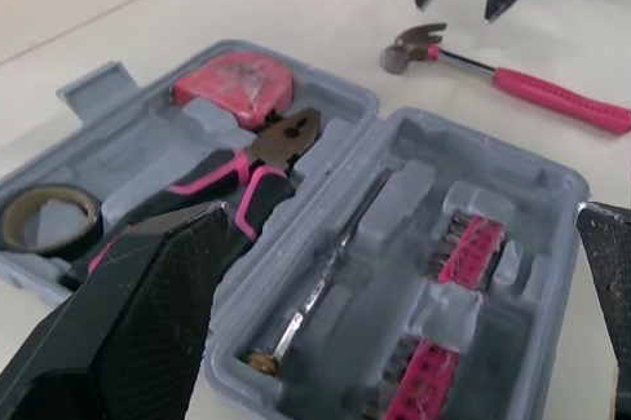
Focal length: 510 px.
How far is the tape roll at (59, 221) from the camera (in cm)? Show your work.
True span ≈ 4.3 cm
Edges: (0, 212), (102, 229)
Span in pixels = √((102 - 0)² + (229 - 212)²) = 103 px
Depth = focal length · true span / span in pixels = 510 · 4.3 / 103 = 21.3 cm
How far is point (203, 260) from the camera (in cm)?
8.8
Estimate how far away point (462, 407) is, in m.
0.197
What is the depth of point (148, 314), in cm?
6.6
